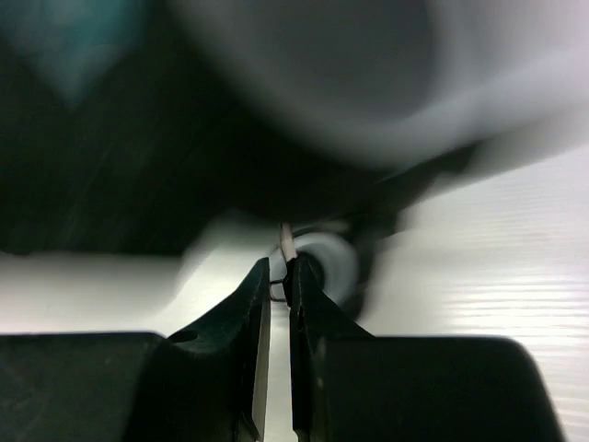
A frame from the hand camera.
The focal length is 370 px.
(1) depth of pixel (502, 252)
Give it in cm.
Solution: Roughly 20.9 centimeters.
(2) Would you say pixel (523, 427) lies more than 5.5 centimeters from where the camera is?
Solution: No.
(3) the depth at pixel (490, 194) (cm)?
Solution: Roughly 22.5 centimeters.
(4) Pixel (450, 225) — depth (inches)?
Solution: Roughly 8.9 inches.
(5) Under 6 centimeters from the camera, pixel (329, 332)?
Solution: No.
